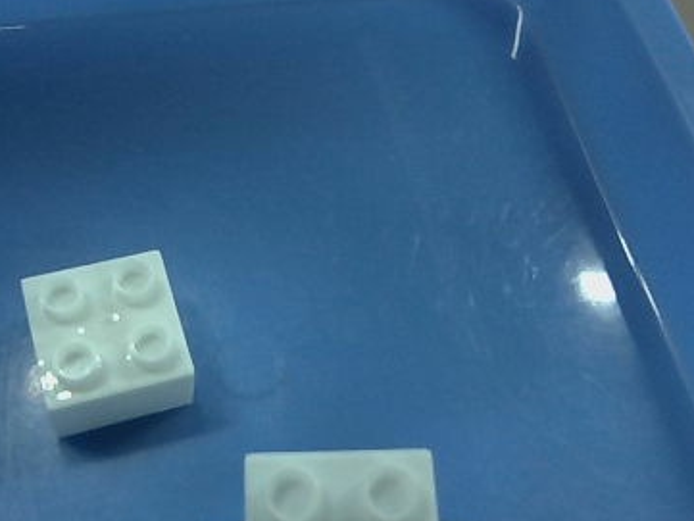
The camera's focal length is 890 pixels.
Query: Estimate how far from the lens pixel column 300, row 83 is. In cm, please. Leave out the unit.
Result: 26.1
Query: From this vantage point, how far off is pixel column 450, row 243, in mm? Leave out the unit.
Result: 243
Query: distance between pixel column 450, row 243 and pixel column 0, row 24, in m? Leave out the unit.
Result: 0.143
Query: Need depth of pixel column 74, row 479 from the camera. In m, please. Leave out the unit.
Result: 0.196
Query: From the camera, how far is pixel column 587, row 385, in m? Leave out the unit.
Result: 0.230
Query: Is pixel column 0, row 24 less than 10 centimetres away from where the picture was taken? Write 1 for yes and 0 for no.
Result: 0
